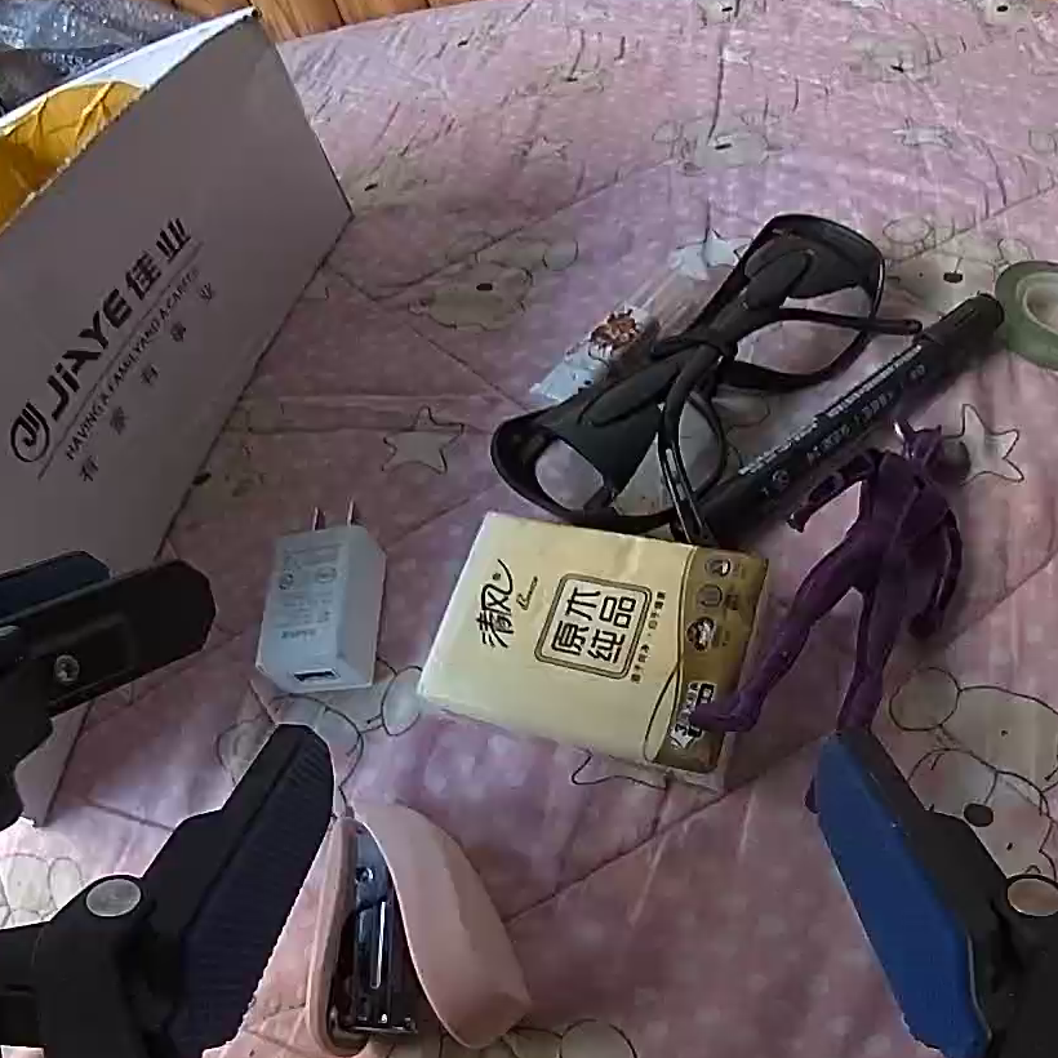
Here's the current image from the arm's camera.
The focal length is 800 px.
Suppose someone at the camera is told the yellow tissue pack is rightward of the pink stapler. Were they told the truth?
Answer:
yes
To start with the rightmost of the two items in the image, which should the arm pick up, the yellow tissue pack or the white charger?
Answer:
the yellow tissue pack
